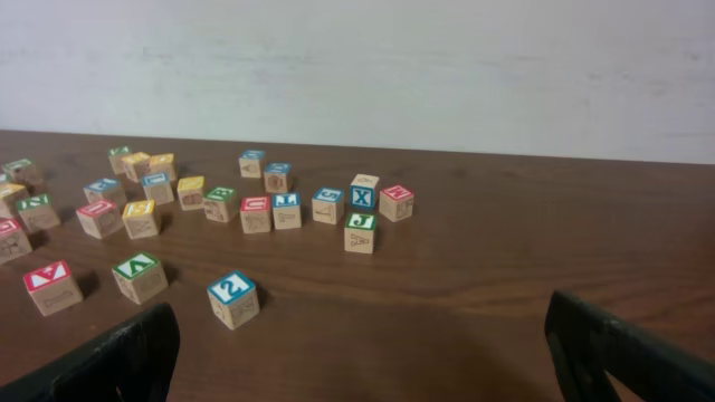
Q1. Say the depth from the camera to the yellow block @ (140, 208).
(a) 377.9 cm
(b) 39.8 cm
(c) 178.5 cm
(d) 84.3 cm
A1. (b) 39.8 cm

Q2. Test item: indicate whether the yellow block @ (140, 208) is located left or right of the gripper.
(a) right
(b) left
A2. (b) left

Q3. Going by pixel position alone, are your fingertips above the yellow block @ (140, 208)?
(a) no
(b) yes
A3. (a) no

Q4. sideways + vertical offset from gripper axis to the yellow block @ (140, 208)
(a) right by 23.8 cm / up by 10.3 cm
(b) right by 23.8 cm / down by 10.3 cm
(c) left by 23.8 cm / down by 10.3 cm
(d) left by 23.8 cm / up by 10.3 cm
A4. (c) left by 23.8 cm / down by 10.3 cm

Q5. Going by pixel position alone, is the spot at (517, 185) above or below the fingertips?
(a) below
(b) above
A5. (b) above

